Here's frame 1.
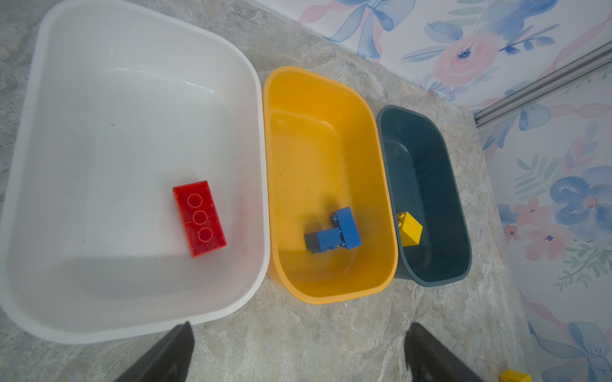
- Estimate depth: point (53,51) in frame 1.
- 16.9 centimeters
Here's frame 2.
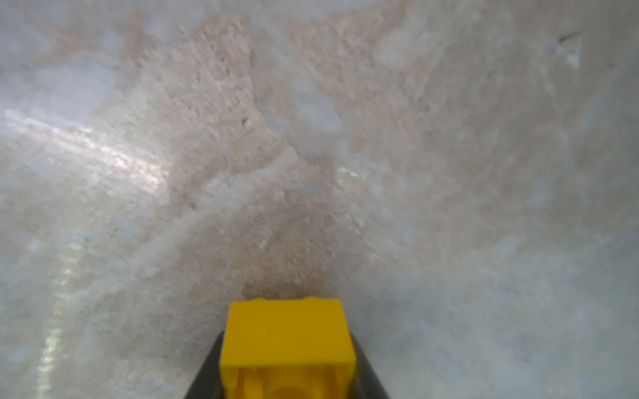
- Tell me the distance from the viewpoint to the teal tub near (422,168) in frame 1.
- 43.4 centimeters
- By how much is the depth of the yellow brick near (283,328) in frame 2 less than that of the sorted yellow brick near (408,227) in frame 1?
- 27.5 centimeters
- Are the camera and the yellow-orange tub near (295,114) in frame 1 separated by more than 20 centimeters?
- Yes
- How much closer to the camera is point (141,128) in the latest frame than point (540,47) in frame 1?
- 45.6 centimeters
